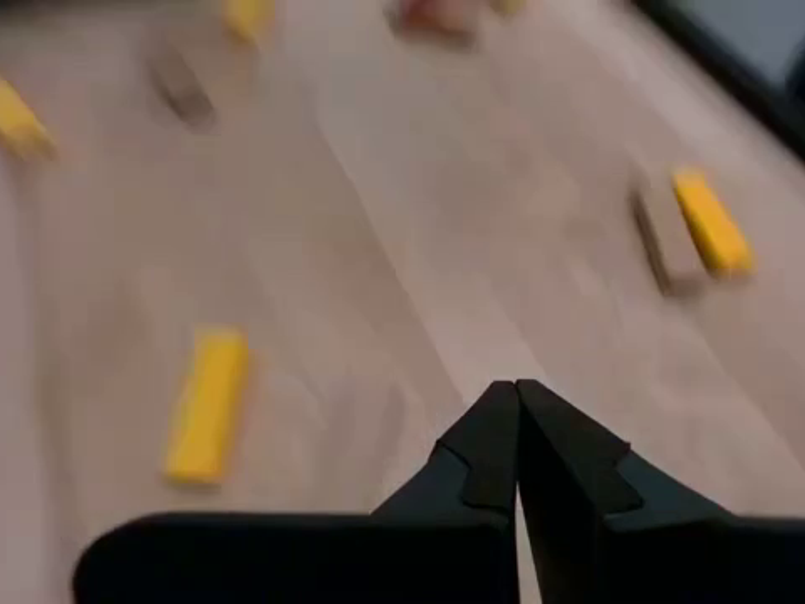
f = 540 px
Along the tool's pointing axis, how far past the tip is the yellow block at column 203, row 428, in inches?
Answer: It's 4.8 inches.
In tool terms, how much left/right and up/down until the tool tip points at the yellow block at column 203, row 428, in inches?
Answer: Jog 5.3 inches left and 3.5 inches down.
